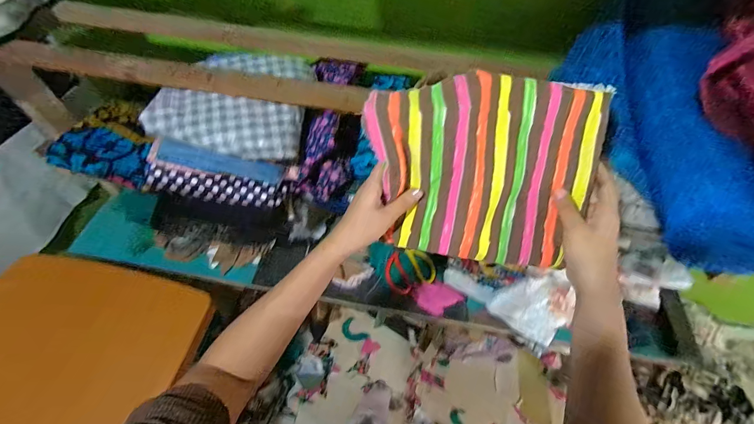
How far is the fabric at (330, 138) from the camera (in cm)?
57.3
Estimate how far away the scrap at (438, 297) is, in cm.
79.1
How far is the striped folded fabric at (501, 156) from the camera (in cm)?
35.9
